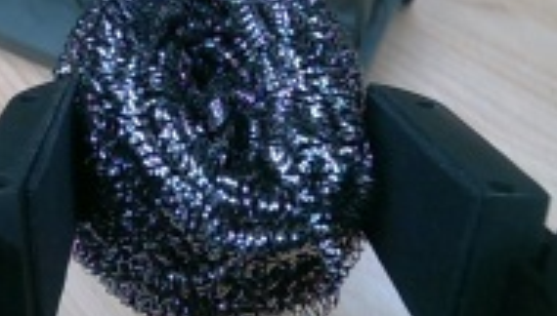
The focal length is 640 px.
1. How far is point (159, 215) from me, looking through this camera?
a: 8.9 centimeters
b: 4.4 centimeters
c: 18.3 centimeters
a
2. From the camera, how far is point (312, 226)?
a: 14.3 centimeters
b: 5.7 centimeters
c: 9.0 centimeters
c
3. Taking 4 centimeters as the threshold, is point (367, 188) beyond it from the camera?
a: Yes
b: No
a
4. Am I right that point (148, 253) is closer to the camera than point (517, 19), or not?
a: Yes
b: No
a
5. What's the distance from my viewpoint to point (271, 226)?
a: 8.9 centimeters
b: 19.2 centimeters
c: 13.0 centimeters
a
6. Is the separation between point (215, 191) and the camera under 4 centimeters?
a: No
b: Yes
a
